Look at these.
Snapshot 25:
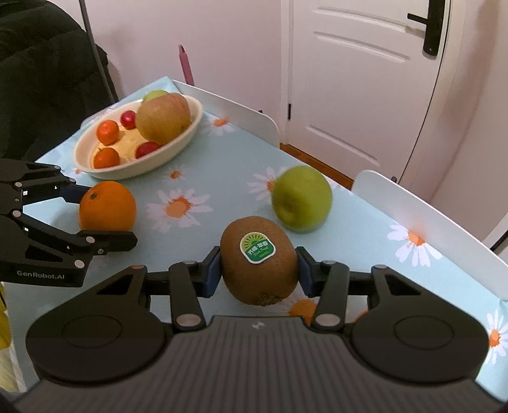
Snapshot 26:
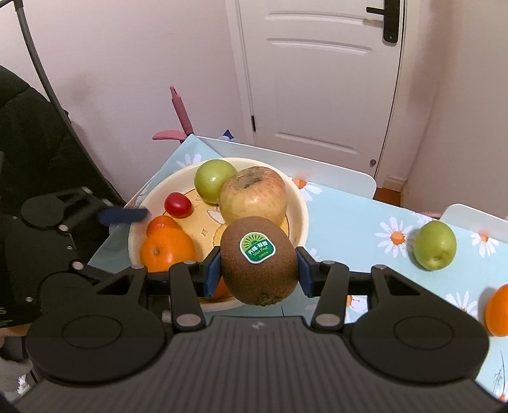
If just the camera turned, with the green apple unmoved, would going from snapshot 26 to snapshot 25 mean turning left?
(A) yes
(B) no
B
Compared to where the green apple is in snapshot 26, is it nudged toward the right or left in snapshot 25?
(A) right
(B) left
B
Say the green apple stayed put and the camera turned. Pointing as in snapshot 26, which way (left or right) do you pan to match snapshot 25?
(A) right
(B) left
A
